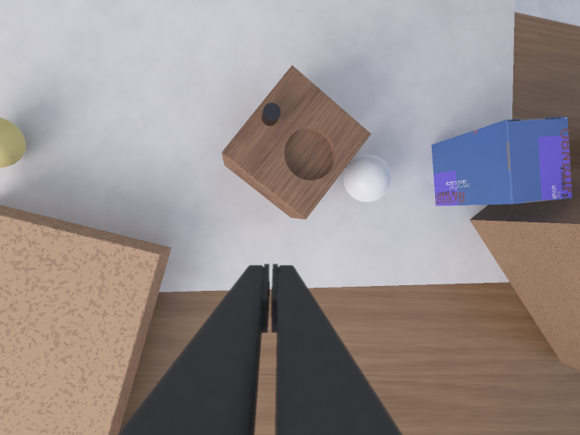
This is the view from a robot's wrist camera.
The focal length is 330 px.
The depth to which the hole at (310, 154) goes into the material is 7 millimeters.
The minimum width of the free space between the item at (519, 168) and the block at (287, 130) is 93 millimeters.
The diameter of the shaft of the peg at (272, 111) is 12 millimeters.
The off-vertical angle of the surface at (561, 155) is 90 deg.
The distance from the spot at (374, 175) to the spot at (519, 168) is 105 millimeters.
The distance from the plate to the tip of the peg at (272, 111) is 15 millimeters.
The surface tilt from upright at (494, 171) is 0 deg.
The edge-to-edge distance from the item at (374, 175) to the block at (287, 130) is 10 millimeters.
